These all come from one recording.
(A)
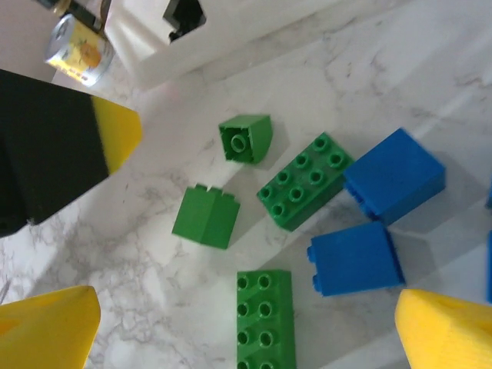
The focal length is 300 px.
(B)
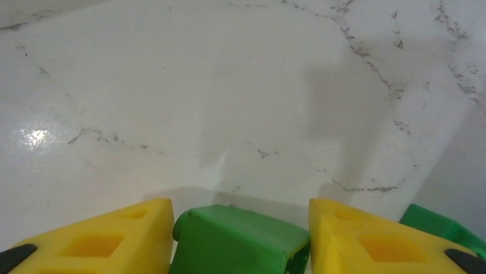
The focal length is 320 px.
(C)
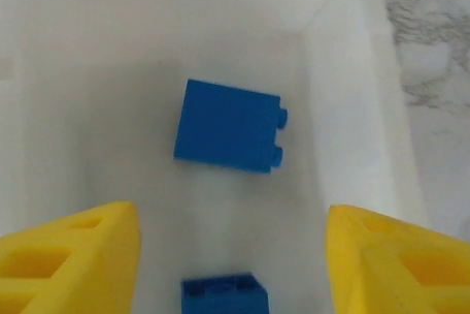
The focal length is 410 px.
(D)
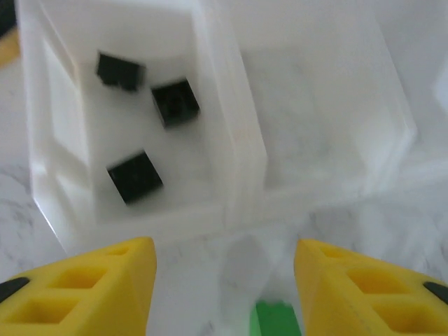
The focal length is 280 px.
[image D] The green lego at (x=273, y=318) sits 146 mm from the gripper's fingertips.
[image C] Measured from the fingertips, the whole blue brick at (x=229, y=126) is 66 mm away.
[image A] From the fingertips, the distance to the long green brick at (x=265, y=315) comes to 96 mm.
